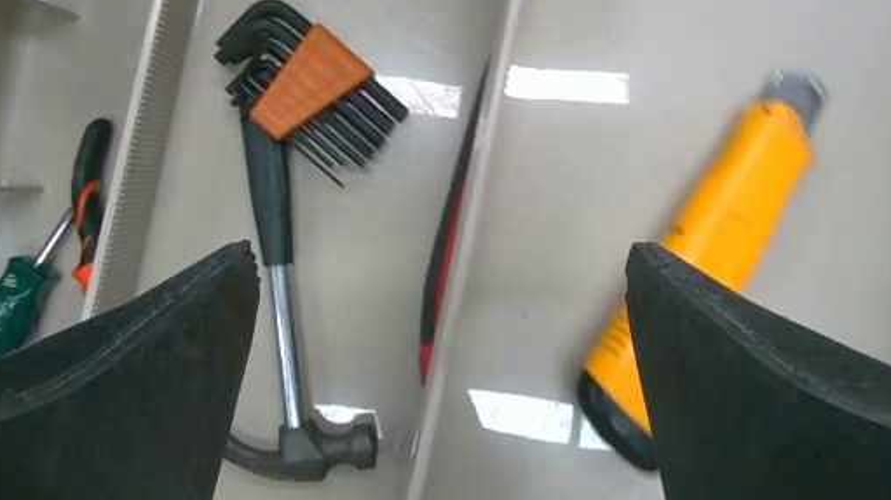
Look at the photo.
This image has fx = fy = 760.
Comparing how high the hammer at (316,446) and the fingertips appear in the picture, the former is lower.
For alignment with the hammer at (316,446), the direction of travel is left.
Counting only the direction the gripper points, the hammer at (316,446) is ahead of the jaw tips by 2.4cm.
